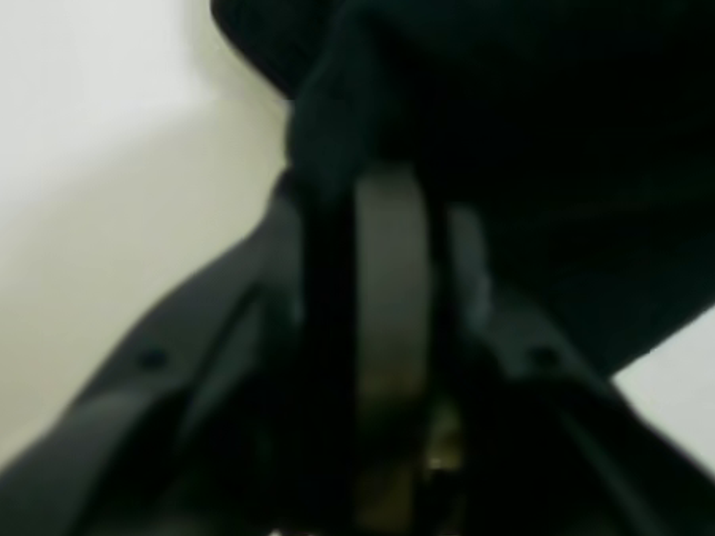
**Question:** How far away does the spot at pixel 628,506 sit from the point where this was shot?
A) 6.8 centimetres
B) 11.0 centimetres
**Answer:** A

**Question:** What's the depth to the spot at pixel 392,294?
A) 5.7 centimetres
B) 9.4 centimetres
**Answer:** B

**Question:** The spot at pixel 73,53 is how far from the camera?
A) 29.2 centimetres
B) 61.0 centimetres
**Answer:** A

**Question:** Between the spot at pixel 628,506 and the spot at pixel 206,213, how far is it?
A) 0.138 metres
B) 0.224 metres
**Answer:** B

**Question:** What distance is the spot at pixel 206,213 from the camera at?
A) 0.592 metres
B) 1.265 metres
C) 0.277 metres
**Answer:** C

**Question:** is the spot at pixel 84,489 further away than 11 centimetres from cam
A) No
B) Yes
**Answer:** A

